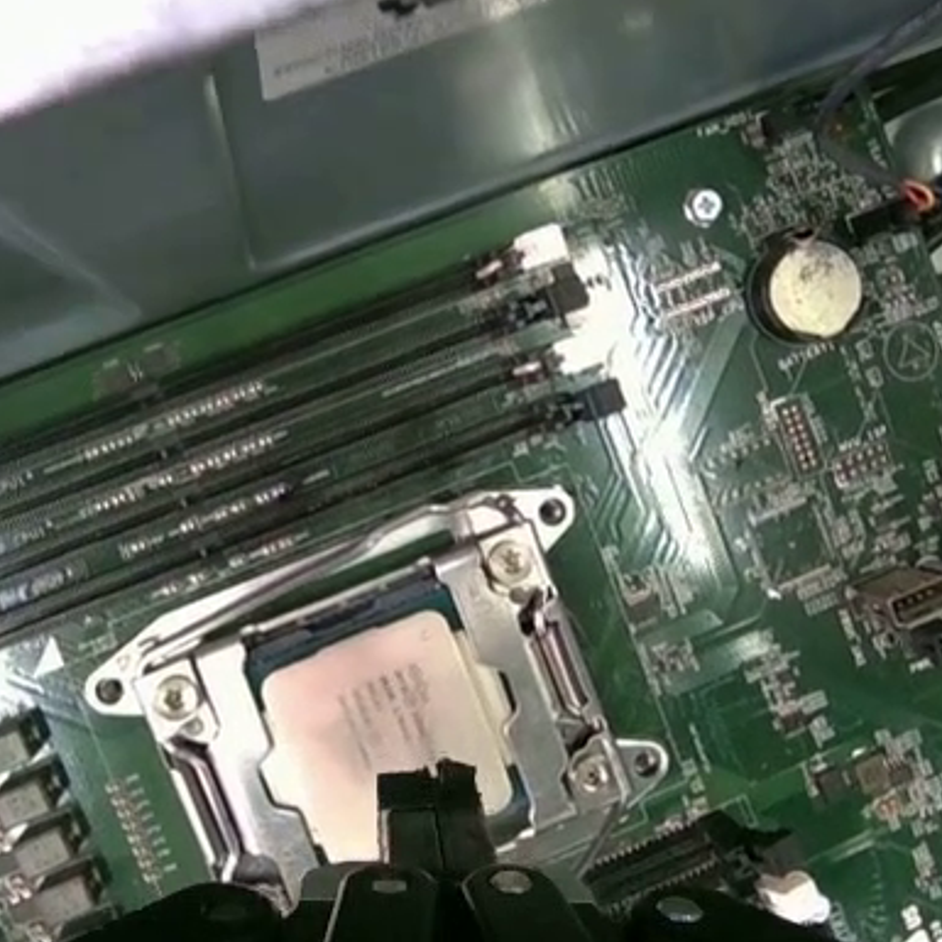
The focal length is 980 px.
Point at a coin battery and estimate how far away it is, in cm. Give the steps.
Pixel: (801, 282)
Edge pixels: (747, 285), (862, 285)
Span in the image = 862 − 747 = 115 px
Real span ≈ 2.3 cm
Depth = focal length × real span ÷ span in the image = 980 × 2.3 ÷ 115 = 19.6 cm
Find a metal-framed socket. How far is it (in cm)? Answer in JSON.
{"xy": [162, 696], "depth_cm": 18.5}
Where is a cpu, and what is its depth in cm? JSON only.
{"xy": [368, 691], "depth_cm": 18.6}
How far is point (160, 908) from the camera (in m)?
0.098
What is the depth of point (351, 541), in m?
0.191
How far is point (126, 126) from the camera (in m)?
0.084
